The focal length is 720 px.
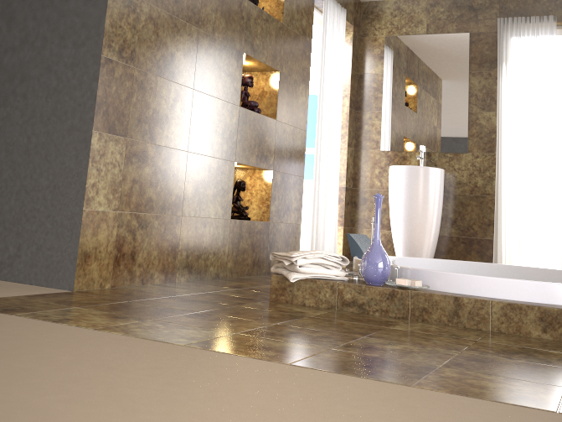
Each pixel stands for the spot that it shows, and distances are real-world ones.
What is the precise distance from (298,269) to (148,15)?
1.48 metres

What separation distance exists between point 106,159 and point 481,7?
13.9 ft

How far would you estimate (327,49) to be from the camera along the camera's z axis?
5.90m

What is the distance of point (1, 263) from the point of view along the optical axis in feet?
11.3

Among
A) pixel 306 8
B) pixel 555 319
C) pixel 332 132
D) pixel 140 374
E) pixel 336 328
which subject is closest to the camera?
pixel 140 374

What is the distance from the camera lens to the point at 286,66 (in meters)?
5.25

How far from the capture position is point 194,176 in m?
4.16

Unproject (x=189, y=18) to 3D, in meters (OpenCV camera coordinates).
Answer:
(-0.51, -1.08, 3.97)

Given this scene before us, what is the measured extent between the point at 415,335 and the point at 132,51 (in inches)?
73.1

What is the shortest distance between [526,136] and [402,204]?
119cm

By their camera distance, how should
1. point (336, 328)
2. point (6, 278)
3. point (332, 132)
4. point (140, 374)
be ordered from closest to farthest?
point (140, 374) → point (336, 328) → point (6, 278) → point (332, 132)

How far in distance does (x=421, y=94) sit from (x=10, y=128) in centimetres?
407

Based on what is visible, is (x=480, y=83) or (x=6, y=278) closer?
(x=6, y=278)

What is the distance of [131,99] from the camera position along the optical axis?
3.53 meters

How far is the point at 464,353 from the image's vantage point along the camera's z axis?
99.8 inches

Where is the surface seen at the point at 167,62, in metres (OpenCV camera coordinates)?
(-0.61, -0.79, 3.80)

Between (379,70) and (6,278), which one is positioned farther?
(379,70)

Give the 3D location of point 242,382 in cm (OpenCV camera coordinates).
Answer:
(-9, 40, 182)

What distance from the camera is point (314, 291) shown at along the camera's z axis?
3486mm

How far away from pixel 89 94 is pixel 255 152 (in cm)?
174

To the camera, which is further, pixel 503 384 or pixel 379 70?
pixel 379 70

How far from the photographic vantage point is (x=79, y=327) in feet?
7.76

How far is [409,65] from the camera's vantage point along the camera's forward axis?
6.59m
